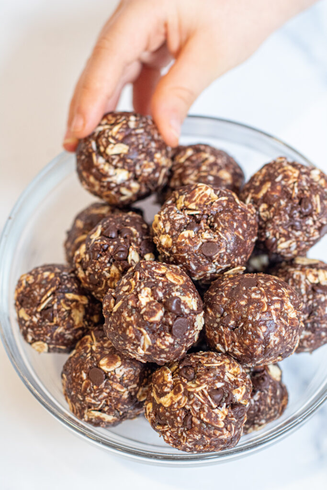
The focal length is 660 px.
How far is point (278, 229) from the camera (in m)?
0.269
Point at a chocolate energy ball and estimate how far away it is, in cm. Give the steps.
Location: (199, 403)
Endpoints: (151, 424), (249, 378)
Size in the image = √((249 − 151)² + (424 − 378)²) = 108 px
True size ≈ 3.9 cm
Depth = focal length × true size / size in the image = 660 × 3.9 / 108 = 23.8 cm
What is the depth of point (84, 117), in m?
0.290
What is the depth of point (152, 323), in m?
0.234
